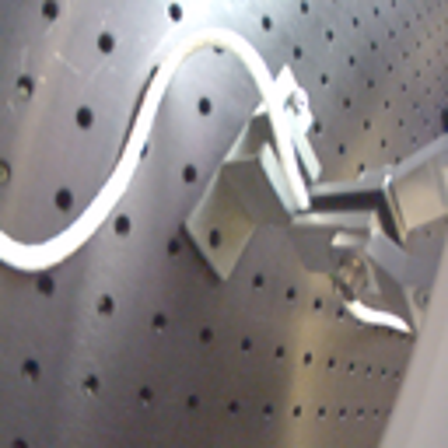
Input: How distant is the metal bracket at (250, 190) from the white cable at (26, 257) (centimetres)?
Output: ~9.4 centimetres
